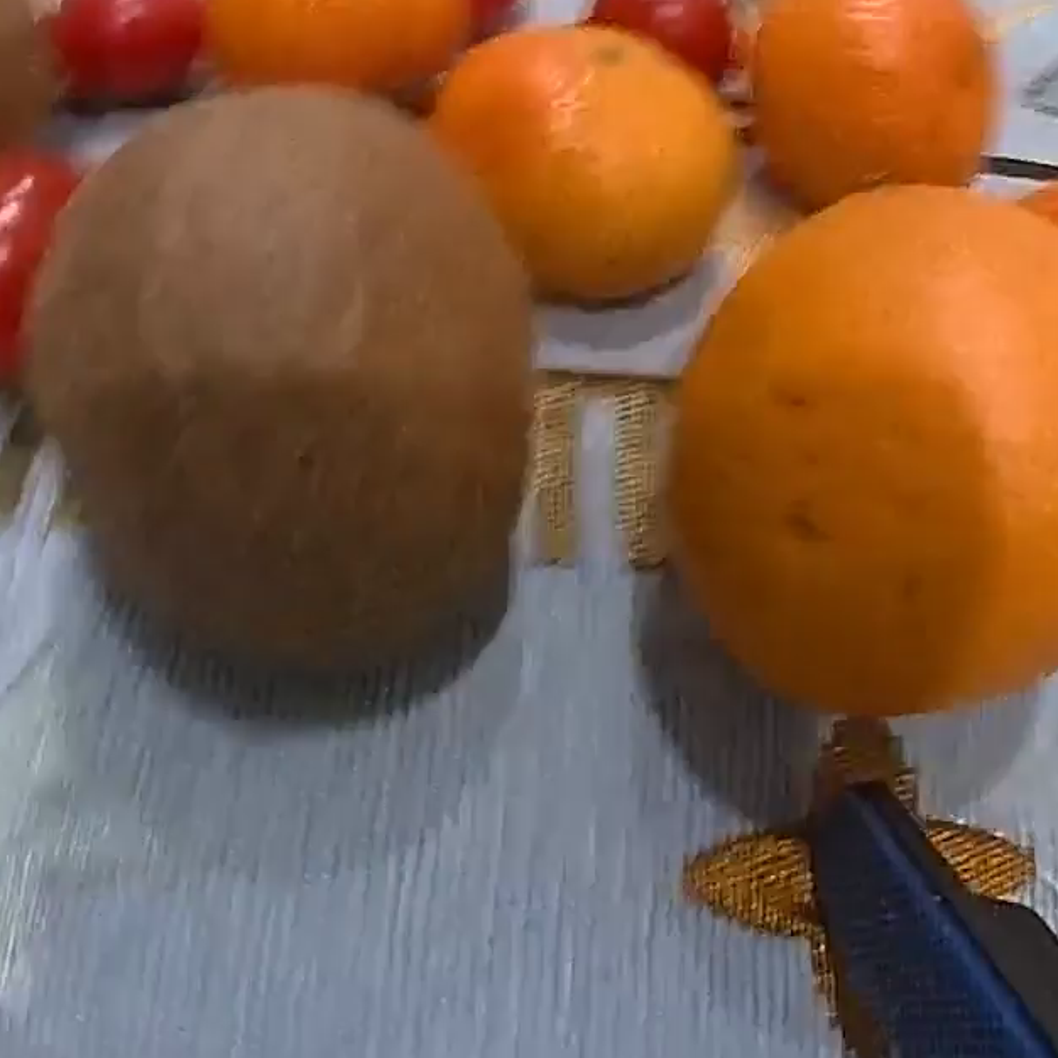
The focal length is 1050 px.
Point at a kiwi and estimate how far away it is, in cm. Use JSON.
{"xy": [278, 313], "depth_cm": 9.2}
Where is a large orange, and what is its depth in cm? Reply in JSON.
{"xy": [925, 474], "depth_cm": 8.0}
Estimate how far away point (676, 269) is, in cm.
14.1
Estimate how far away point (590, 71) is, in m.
0.131
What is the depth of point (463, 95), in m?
0.137
